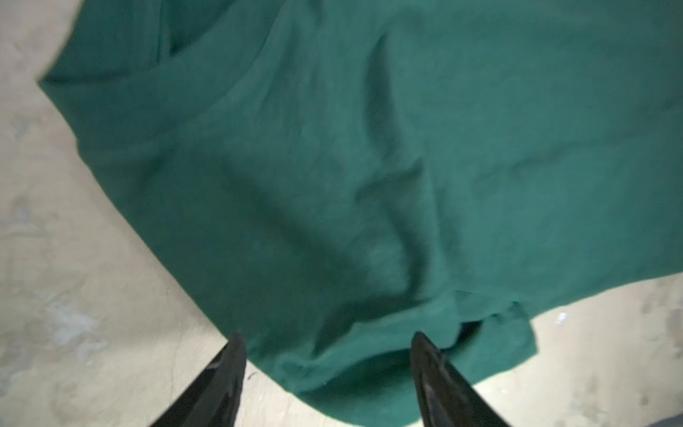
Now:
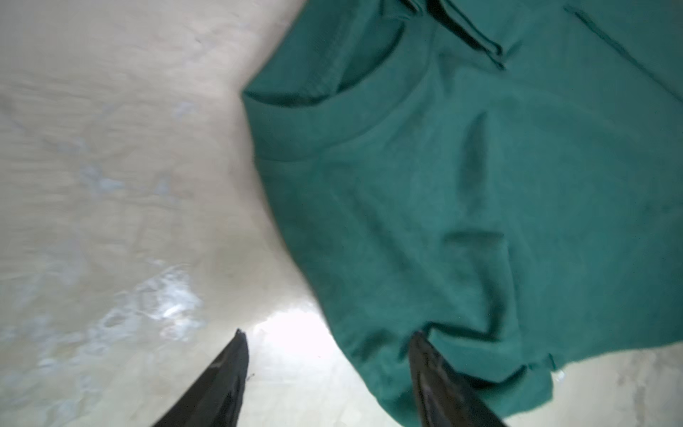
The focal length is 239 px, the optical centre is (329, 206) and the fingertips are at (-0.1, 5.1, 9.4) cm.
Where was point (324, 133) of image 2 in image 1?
[169, 106]
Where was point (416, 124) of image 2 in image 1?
[289, 70]
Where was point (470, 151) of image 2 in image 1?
[372, 85]
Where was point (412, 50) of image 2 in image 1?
out of view
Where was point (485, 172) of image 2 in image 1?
[392, 105]
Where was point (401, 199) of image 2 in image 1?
[294, 162]
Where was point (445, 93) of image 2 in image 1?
[317, 24]
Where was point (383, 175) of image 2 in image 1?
[264, 139]
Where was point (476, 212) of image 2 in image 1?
[392, 154]
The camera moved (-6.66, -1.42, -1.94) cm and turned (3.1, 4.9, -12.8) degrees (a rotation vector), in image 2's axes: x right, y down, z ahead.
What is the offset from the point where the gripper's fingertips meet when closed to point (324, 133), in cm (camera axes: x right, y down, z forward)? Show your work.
In image 1: (169, 106)
Lens distortion: small
Without the rotation = (169, 106) rotated by (-3.1, -4.9, 12.8) degrees = (169, 79)
Disparity in x = 169 - 324 = -155 px
Pixels from centre = 169 - 329 = -160 px
Depth = (focal length × move right - pixels from centre × move ahead) / disparity = (239 × (-6.66) - (-160) × (-1.94)) / (-155) = (-1591.74 - 310.4) / (-155) = -1902.14 / (-155) = 12.3 cm
Right of the camera ≈ -0.2 cm
Down from the camera ≈ -3.6 cm
Offset = (right, down, depth) - fingertips = (-0.2, -3.6, 12.3) - (-0.1, 5.1, 9.4) = (-0.1, -8.7, 2.9) cm
Would closing now pinch that exact spot? no
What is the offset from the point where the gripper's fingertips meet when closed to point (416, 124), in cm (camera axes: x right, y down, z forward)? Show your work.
In image 1: (289, 70)
Lens distortion: small
Without the rotation = (289, 70) rotated by (-3.1, -4.9, 12.8) degrees = (299, 77)
Disparity in x = 299 - 416 = -117 px
Pixels from centre = 299 - 329 = -30 px
Depth = (focal length × move right - pixels from centre × move ahead) / disparity = (239 × (-6.66) - (-30) × (-1.94)) / (-117) = (-1591.74 - 58.2) / (-117) = -1649.94 / (-117) = 14.1 cm
Right of the camera ≈ 5.2 cm
Down from the camera ≈ -4.6 cm
Offset = (right, down, depth) - fingertips = (5.2, -4.6, 14.1) - (-0.1, 5.1, 9.4) = (5.3, -9.7, 4.7) cm
Would closing now pinch that exact spot? no
